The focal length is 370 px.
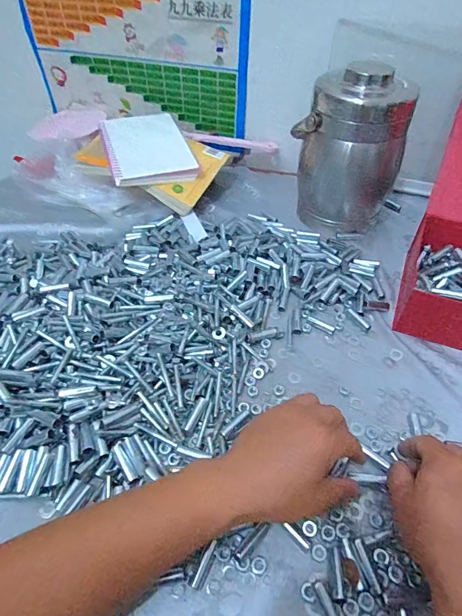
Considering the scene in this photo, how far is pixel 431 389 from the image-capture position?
0.44 metres

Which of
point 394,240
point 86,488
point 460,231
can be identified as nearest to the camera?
point 86,488

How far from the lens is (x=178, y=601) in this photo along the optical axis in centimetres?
30.5

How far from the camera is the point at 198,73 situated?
729 mm

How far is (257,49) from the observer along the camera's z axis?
67.3 cm

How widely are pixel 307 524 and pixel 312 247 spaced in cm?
40.0

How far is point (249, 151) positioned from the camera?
0.81 m

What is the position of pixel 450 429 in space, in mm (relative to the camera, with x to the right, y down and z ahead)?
(239, 132, 402)

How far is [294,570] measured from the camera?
31.7 centimetres

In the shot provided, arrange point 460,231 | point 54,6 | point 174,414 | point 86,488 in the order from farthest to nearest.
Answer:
1. point 54,6
2. point 460,231
3. point 174,414
4. point 86,488

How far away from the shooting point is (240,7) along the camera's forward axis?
635 mm

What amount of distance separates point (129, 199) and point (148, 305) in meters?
0.29

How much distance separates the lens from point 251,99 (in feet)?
2.42

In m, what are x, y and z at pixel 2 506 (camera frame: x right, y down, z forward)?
(-0.222, 0.192, 0.358)

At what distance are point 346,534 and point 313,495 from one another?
3.28 inches

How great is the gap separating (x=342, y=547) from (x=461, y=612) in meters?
0.10

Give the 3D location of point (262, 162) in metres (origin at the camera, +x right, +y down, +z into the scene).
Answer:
(0.070, -0.318, 0.807)

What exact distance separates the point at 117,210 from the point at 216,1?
39.7 cm

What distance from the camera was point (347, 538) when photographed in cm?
33.0

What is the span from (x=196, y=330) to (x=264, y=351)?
3.65 inches

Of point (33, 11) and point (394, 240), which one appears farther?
point (33, 11)

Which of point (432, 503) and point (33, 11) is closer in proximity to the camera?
point (432, 503)
